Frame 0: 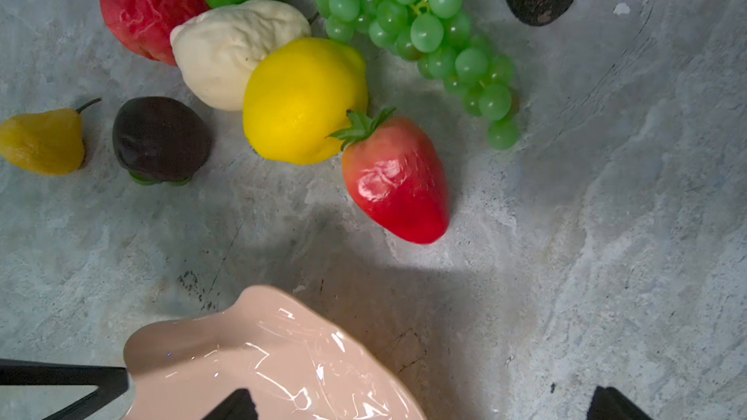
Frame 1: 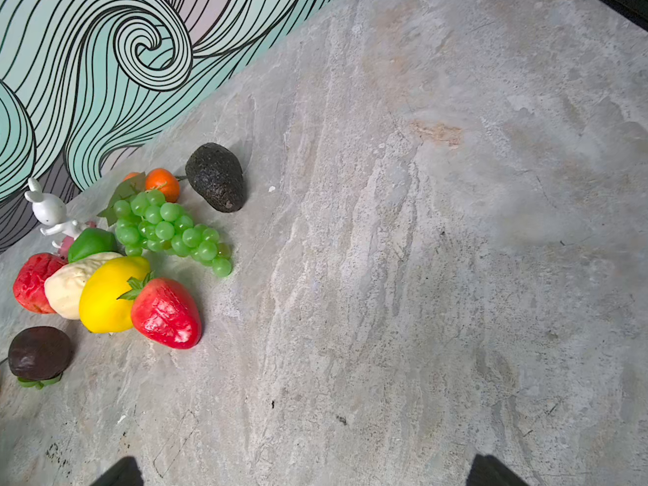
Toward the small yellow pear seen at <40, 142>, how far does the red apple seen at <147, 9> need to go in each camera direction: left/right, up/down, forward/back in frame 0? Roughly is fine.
left: 13 centimetres; down: 8 centimetres; forward: 5 centimetres
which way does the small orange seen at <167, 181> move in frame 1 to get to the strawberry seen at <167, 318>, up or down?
down
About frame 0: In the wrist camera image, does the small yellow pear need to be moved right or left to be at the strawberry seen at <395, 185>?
right
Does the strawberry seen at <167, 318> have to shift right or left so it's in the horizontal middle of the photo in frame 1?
right
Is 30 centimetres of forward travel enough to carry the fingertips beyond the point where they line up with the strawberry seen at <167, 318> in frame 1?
yep
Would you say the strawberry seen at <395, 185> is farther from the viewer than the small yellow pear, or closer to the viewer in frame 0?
closer
